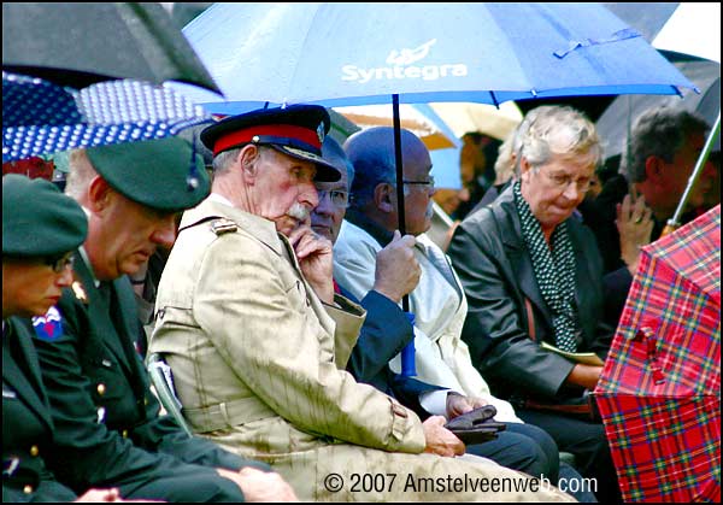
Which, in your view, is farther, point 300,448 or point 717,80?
point 717,80

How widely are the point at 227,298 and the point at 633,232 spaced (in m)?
6.93

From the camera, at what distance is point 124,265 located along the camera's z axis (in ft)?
26.8

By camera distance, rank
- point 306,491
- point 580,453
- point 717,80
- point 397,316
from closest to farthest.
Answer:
point 306,491 → point 397,316 → point 580,453 → point 717,80

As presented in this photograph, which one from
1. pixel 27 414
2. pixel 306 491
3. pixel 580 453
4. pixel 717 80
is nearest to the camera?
pixel 27 414

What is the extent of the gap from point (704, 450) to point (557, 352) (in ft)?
7.69

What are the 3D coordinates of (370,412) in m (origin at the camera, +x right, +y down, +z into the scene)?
(0.03, 0.51, 8.80)

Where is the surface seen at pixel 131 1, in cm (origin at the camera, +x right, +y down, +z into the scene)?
(-61, -66, 732)

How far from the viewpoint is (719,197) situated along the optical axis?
637 inches

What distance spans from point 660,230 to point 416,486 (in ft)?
25.5

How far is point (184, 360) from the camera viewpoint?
28.6ft

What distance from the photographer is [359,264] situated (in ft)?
37.4

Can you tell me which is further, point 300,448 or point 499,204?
point 499,204

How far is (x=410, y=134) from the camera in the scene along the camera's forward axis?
492 inches

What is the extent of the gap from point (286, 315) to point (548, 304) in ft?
14.2

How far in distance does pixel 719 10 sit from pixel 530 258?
2184mm

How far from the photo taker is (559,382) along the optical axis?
1227cm

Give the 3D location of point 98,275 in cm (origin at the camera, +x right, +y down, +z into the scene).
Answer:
(-78, 7, 820)

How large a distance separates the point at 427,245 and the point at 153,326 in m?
2.89

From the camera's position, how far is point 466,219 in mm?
13234

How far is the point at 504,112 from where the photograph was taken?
68.9 feet

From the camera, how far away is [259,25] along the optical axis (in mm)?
10812

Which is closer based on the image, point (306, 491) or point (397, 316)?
point (306, 491)
